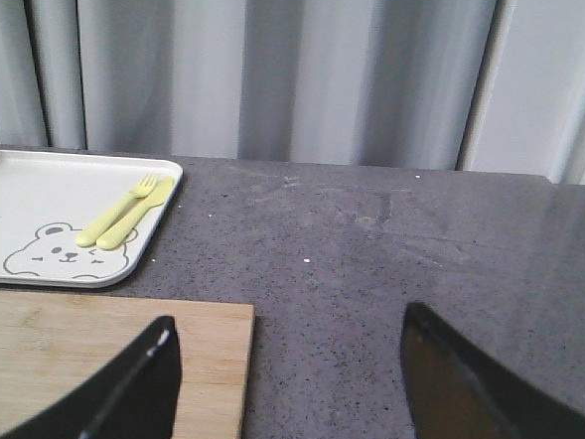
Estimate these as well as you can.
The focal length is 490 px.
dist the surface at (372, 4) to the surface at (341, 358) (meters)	0.45
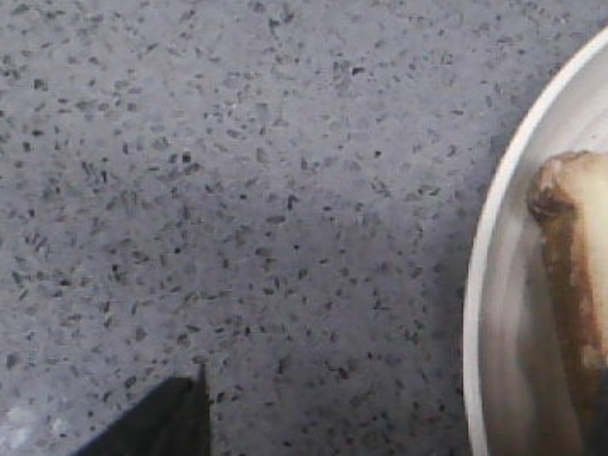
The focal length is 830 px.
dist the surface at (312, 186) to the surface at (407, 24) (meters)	0.05
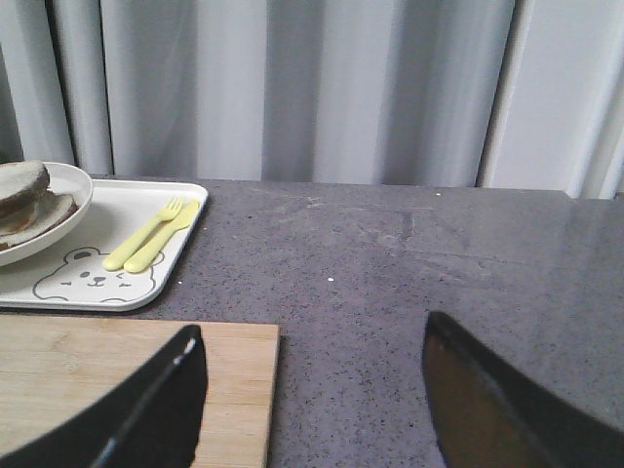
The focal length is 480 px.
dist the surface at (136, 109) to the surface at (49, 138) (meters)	0.13
